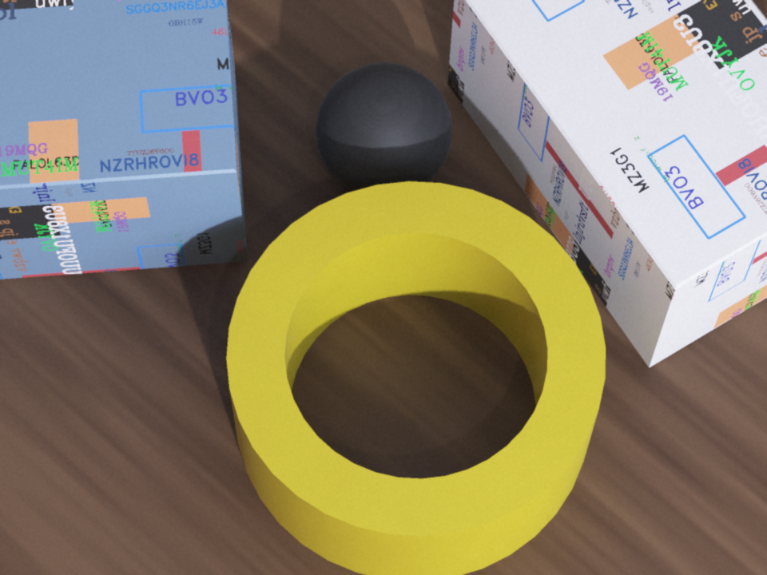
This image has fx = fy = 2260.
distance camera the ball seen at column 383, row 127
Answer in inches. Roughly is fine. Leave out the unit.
27

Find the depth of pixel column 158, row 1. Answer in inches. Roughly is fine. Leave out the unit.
27

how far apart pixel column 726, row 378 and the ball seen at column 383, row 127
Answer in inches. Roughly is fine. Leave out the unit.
5

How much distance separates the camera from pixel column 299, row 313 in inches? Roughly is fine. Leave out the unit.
26

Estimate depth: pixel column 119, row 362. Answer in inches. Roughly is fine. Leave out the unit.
28

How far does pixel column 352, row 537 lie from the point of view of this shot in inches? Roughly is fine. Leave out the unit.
25

